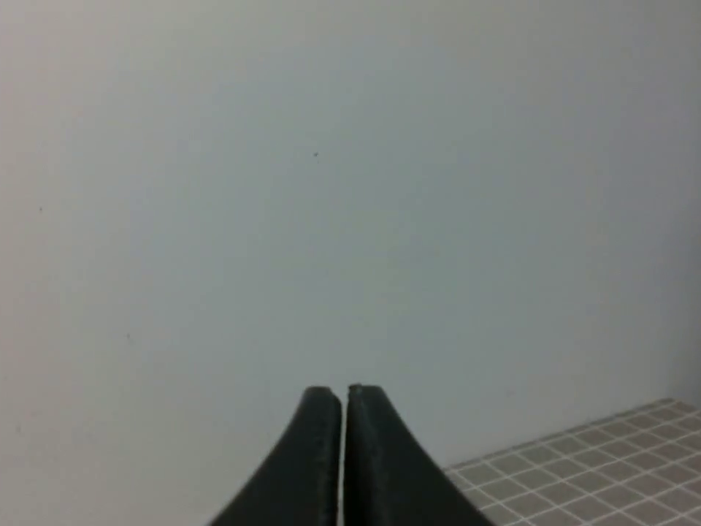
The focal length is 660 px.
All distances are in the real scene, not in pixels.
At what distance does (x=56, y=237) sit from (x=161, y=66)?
0.549 ft

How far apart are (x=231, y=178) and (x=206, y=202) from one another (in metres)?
0.03

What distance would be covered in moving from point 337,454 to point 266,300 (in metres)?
0.56

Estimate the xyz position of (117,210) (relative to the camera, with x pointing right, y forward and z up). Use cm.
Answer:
(-19.8, 55.8, 4.5)

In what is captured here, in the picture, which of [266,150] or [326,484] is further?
[266,150]

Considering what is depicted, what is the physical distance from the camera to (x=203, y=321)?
617 mm

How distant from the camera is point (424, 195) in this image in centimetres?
69.5

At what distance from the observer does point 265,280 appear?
635mm

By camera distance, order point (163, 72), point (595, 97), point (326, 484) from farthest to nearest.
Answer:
point (595, 97) → point (163, 72) → point (326, 484)

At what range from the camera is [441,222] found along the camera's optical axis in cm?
71.3

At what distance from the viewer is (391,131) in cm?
66.1

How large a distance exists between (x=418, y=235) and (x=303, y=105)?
0.616 feet

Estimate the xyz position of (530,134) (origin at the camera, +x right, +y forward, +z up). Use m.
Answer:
(0.199, 0.740, 0.142)

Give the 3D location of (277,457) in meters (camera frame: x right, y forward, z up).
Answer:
(-0.010, 0.089, -0.027)

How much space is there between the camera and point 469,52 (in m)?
0.68

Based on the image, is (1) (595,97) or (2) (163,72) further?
(1) (595,97)

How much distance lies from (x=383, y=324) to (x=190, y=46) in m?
0.34

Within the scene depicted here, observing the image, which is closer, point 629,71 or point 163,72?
point 163,72

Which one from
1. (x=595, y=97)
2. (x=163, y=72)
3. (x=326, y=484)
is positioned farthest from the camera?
(x=595, y=97)

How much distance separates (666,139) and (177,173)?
0.61 metres

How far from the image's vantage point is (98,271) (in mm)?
563

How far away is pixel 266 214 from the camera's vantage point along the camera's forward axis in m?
0.62

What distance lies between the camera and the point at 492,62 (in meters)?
0.70
